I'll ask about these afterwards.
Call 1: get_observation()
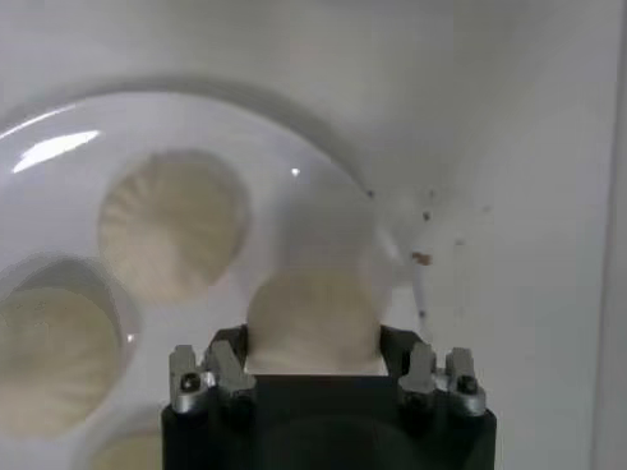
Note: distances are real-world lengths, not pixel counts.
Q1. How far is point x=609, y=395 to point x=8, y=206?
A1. 45.3 cm.

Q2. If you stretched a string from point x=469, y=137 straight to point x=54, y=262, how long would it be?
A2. 30.5 cm.

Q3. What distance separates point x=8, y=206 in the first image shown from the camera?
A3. 24.3 cm.

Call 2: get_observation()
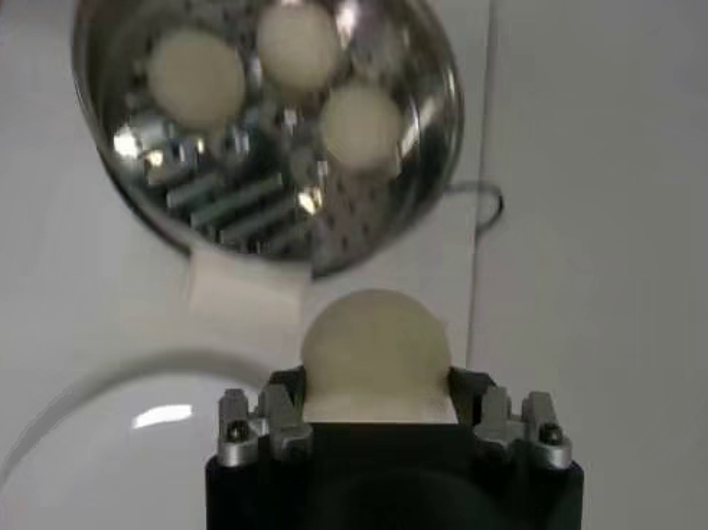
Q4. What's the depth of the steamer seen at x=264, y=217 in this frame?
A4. 39.9 cm.

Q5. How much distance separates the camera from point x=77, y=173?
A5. 49.5 cm.

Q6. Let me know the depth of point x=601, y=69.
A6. 74.4 cm.

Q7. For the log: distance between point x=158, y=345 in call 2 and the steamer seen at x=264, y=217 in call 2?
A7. 19.6 cm.

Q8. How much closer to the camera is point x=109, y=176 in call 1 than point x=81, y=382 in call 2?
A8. 20.2 cm.

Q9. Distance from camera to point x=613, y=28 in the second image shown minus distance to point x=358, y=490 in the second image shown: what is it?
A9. 64.1 cm.

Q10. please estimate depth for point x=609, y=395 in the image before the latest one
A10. 33.8 cm.

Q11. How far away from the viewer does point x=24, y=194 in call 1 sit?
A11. 24.4 cm.

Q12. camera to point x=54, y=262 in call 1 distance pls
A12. 25.3 cm.

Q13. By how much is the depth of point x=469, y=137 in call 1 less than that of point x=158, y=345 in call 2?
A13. 16.0 cm.

